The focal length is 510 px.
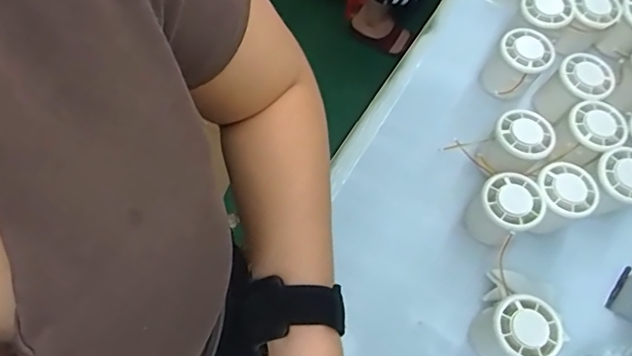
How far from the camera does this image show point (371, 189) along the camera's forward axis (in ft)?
1.798

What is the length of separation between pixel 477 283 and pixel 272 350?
0.289 metres

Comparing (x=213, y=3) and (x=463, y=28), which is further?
(x=463, y=28)

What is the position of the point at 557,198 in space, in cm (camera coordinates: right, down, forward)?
(21.8, 2.0, 50.0)

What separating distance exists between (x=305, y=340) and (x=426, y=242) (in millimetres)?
289

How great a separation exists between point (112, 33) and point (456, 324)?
424 millimetres

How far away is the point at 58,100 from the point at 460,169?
0.455 m

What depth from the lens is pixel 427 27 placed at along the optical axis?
25.79 inches

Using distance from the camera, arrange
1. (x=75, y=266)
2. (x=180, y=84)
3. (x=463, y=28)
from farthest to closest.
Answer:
(x=463, y=28) → (x=180, y=84) → (x=75, y=266)

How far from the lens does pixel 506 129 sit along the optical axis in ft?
1.735

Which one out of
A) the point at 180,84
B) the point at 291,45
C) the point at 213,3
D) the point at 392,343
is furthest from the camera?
the point at 392,343

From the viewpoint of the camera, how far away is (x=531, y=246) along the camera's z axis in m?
0.531

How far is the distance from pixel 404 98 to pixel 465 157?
0.095 metres

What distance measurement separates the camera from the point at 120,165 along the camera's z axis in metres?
0.167

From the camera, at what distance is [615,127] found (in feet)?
1.794

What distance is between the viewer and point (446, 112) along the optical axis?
57.0 cm

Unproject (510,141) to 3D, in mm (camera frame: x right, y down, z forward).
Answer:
(184, -34, 522)

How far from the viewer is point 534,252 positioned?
530 mm

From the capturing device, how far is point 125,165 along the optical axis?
16.9 cm

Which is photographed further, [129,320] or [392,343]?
[392,343]

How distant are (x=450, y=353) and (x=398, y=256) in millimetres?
100

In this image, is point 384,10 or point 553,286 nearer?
point 553,286

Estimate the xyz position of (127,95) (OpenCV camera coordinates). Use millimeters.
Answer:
(-62, -27, 165)
